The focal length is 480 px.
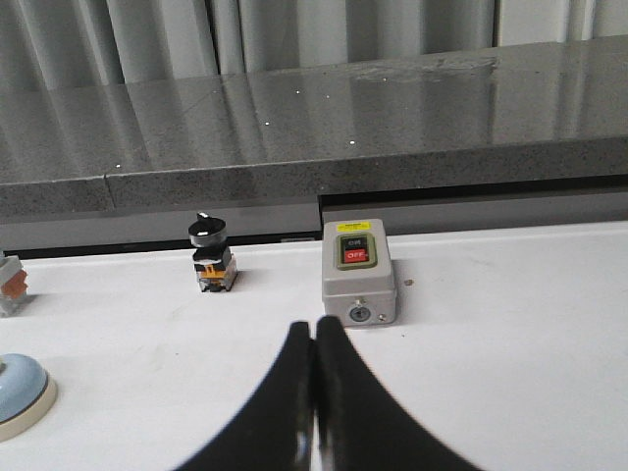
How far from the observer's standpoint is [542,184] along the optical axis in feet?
1.627

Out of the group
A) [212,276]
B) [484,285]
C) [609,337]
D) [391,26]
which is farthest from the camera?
[391,26]

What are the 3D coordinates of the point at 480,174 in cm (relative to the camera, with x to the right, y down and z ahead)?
(16.6, -4.9, 47.6)

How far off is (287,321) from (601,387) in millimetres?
232

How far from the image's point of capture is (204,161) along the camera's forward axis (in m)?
0.520

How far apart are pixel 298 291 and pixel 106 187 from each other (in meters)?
0.238

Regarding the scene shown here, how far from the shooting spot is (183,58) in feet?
3.488

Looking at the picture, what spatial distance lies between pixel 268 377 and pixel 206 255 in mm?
371

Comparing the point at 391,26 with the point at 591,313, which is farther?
the point at 391,26

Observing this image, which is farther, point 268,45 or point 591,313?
point 268,45

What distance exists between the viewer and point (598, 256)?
0.450 meters

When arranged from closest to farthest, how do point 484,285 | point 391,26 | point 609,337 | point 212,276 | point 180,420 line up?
1. point 180,420
2. point 609,337
3. point 484,285
4. point 212,276
5. point 391,26

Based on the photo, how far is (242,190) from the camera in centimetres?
50.7

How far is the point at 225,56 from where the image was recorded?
105.2 centimetres

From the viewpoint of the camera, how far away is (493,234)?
1.661 ft

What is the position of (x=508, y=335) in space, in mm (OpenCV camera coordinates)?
(150, 84, 369)

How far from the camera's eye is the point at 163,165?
524 mm

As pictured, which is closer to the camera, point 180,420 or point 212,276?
point 180,420

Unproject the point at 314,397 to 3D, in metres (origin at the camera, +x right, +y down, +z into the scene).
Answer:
(0.001, 0.031, 0.085)

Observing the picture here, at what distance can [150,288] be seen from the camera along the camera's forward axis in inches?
19.04

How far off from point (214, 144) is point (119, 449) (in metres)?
0.354

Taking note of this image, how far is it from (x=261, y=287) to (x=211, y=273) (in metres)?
0.049

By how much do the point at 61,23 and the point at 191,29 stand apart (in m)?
0.303
